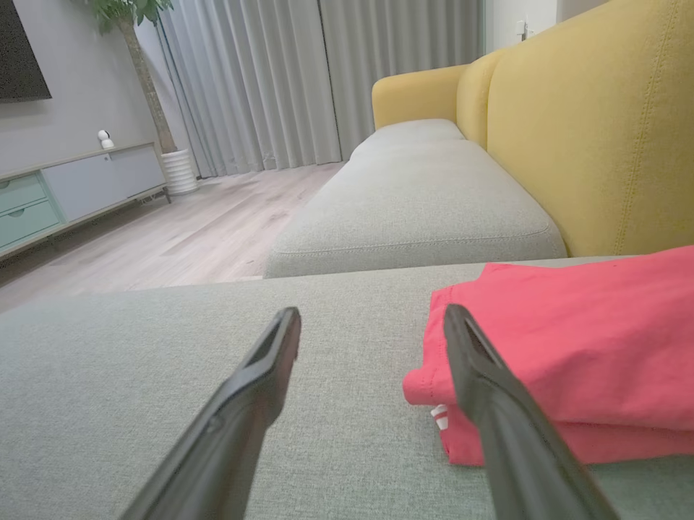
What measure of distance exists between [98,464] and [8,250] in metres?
2.278

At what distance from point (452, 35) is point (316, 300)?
3.647 meters

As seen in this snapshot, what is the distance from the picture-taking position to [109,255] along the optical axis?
6.595 ft

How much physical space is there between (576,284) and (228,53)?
13.667ft

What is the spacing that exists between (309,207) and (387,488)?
723 mm

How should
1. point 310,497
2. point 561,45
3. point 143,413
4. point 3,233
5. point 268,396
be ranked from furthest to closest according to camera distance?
point 3,233, point 561,45, point 143,413, point 310,497, point 268,396

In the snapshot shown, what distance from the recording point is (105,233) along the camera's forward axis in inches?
98.46

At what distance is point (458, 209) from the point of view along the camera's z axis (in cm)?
66.5

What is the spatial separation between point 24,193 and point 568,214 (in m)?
2.538

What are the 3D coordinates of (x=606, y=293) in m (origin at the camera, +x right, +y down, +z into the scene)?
(0.156, 0.020, 0.204)

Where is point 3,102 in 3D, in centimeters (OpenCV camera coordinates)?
(-199.2, -91.9, 214.5)

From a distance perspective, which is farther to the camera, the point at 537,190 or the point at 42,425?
the point at 537,190

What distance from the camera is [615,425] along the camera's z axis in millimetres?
157

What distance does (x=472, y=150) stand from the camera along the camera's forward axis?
1.216 m

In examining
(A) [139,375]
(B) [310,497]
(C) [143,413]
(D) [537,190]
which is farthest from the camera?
(D) [537,190]

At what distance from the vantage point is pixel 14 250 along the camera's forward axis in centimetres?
190.3

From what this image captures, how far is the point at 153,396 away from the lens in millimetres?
278

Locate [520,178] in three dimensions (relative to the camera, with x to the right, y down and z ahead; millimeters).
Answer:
(462, -217, 943)

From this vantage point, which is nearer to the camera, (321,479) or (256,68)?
(321,479)

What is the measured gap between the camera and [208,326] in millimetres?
368

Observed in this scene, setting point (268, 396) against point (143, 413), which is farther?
point (143, 413)

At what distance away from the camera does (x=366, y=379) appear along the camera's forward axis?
0.254m

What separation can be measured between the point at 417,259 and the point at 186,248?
62.83 inches
